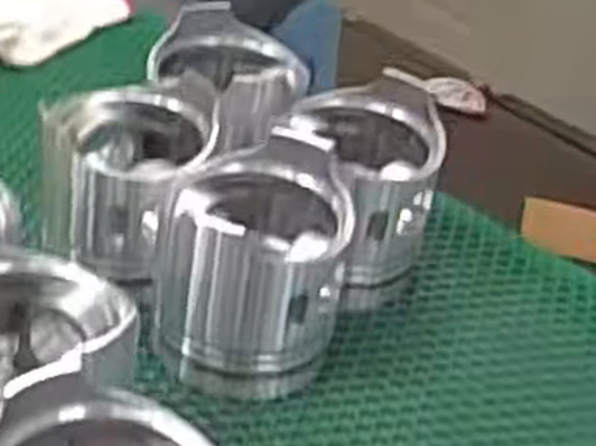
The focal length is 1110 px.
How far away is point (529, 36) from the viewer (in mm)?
2323

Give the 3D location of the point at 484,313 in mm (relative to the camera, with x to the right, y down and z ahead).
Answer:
(112, 56, 699)

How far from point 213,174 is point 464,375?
185mm

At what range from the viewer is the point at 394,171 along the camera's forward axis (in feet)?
2.16

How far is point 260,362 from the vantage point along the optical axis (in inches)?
24.56

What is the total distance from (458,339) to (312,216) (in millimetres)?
121

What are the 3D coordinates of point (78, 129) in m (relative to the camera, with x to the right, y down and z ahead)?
(-0.134, -0.057, 0.672)

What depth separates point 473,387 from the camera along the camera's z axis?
0.64m

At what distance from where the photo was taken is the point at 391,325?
2.218 ft

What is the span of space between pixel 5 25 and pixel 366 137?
1.116 feet

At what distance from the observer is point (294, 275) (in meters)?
0.58

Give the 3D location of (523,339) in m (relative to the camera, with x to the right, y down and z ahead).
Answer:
(0.133, 0.071, 0.685)

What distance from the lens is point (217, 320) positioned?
0.60 metres

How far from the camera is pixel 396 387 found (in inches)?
24.85

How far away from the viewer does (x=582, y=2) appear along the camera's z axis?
2200 millimetres

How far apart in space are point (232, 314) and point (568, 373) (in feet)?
0.66

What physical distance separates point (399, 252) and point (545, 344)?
0.10 metres

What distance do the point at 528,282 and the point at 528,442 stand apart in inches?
5.78
